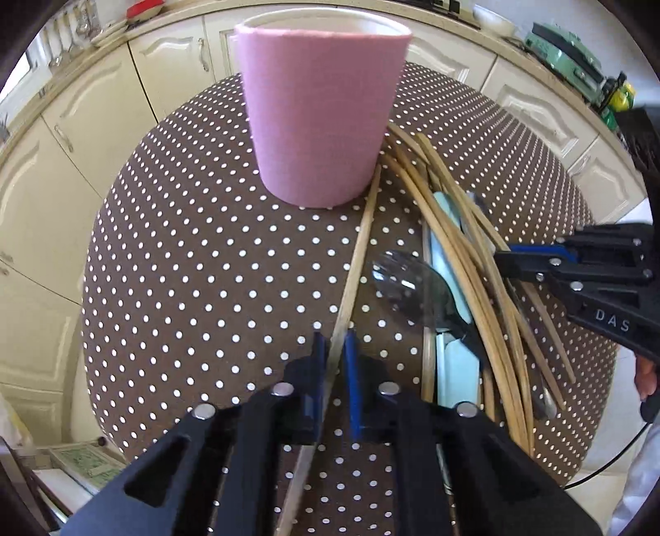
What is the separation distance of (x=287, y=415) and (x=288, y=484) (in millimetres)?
62

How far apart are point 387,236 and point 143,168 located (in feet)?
0.653

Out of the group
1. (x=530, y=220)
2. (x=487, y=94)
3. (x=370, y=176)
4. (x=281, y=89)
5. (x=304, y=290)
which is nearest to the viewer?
(x=281, y=89)

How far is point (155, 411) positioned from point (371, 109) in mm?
180

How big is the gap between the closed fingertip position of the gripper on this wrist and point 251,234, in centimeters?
7.5

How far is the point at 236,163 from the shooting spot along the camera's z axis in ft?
0.516

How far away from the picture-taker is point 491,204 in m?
0.171

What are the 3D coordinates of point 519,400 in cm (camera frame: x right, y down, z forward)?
(10.1, 6.7, 9.8)

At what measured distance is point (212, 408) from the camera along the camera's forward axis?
0.211 feet

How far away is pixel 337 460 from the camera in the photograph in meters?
0.099

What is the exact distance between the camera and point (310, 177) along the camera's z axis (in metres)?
0.124

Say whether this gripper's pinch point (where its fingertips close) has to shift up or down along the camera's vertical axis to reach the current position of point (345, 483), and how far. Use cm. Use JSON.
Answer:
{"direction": "down", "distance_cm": 6.7}

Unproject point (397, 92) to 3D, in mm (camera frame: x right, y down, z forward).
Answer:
(71, -200, 218)

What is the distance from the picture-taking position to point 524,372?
0.105 meters

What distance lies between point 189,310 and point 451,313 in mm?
135

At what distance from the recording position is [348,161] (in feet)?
0.385

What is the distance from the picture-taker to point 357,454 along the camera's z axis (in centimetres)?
10.1

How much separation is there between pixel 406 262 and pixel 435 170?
0.229 ft

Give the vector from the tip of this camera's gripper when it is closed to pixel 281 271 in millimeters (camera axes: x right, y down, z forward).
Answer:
(-26, -37, 2)

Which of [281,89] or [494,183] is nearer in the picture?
[281,89]

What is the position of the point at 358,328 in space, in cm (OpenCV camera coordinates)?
(1.3, 2.6, 12.5)

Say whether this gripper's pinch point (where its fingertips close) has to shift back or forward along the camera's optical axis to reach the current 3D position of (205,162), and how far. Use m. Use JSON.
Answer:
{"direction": "forward", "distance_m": 0.026}

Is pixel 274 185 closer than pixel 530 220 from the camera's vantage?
Yes

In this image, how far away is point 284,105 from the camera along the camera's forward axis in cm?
8.3

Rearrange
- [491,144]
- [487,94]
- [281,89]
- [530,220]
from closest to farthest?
[281,89] → [530,220] → [491,144] → [487,94]

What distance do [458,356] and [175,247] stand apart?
168mm

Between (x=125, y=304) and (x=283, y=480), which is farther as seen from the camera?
(x=125, y=304)
